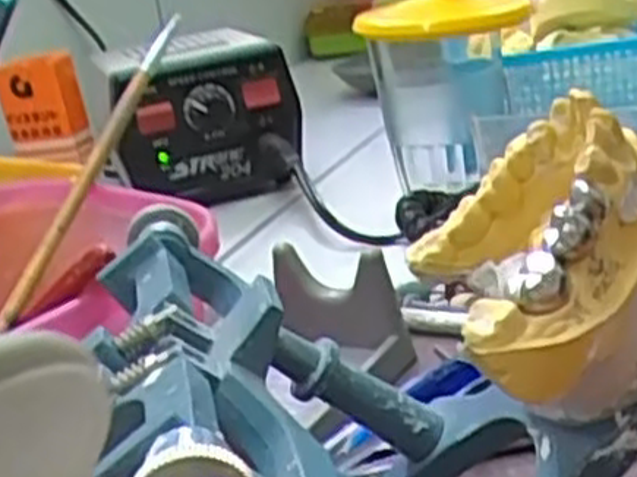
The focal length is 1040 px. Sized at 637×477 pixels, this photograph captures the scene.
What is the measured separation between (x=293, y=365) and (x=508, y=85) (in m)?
0.309

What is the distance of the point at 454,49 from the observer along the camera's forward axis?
1.748ft

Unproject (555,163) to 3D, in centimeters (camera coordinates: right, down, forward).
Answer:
(5.2, -1.7, 22.6)

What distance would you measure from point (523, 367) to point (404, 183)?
33.6 cm

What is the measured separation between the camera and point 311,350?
0.842 ft

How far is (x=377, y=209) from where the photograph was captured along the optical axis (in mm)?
581

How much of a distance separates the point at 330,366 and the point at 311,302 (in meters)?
0.115

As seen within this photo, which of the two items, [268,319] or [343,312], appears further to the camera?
[343,312]

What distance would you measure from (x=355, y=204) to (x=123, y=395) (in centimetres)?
42.1

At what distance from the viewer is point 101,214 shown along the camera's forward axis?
0.376 meters

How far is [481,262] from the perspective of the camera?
0.785ft

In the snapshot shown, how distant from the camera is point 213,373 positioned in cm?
20.3

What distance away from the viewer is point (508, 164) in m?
0.231

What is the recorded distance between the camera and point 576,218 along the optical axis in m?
0.195

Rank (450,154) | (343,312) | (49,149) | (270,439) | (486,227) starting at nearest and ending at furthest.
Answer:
(270,439)
(486,227)
(343,312)
(450,154)
(49,149)

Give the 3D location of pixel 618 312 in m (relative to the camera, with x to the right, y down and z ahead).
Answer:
(0.056, 0.014, 0.194)

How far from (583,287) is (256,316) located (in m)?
0.063

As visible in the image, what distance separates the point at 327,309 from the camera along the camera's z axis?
367mm

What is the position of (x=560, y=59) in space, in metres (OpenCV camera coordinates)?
(0.125, -0.093, 0.537)

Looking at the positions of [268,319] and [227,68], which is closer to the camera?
[268,319]

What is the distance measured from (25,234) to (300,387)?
0.166 m

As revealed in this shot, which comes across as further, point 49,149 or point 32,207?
point 49,149

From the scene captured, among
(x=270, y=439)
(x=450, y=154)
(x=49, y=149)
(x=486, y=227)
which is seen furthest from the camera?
(x=49, y=149)
